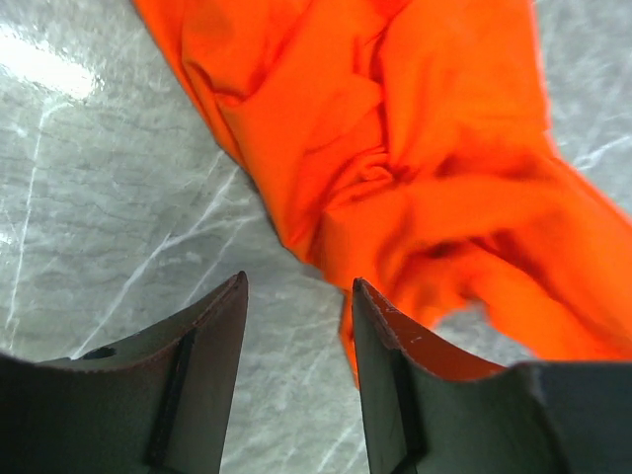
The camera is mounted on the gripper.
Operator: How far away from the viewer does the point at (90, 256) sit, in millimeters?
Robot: I'd say 177 millimeters.
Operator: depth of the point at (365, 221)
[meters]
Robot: Estimated at 0.205 meters.
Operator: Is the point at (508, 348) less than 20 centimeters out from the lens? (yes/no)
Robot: No
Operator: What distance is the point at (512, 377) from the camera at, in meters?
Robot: Looks like 0.036 meters.
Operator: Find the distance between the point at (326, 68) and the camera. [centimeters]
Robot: Maybe 17.8 centimeters.
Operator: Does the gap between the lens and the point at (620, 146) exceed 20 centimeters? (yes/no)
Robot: Yes
